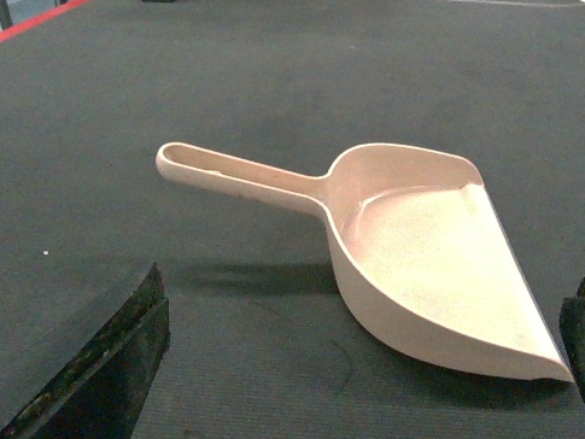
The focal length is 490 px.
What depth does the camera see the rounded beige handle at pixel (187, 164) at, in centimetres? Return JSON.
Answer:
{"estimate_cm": 36.6}
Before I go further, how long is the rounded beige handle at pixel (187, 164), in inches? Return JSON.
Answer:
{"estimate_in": 4.8}
